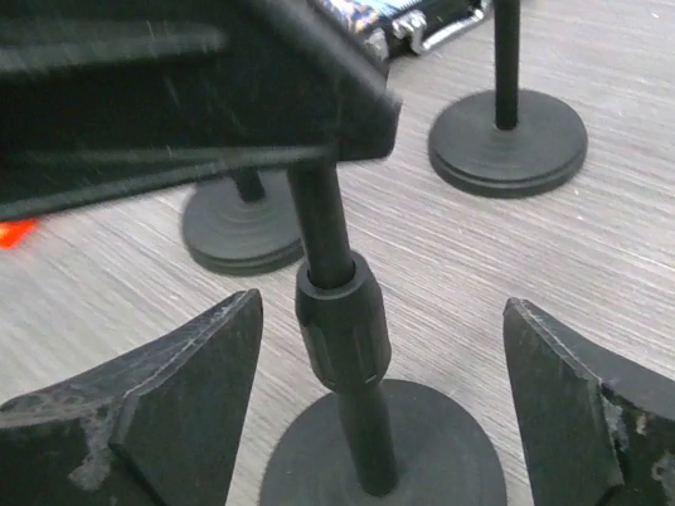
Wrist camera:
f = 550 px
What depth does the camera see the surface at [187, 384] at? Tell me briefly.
Looks like 9.9 cm.
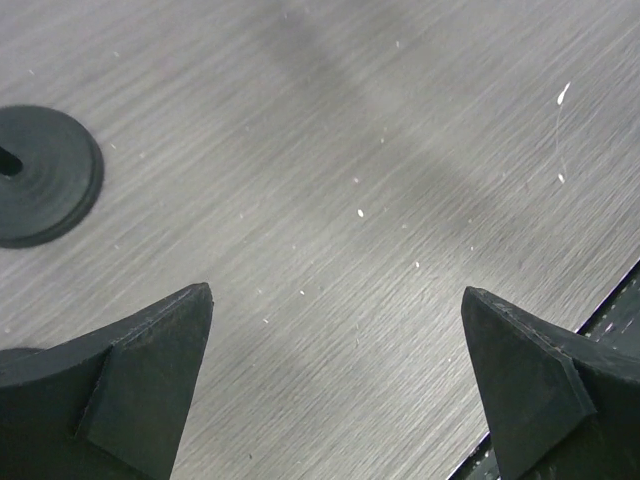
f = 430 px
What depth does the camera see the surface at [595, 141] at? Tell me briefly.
Looks like 38.5 cm.
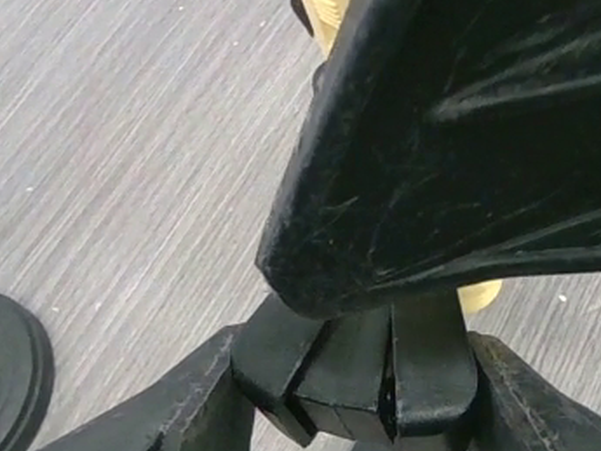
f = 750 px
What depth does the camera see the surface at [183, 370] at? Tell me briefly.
Looks like 11.8 cm.
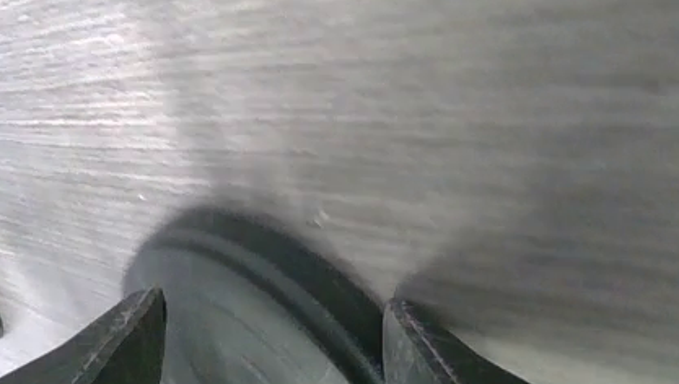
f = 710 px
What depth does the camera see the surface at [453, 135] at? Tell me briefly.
Looks like 11.9 cm.
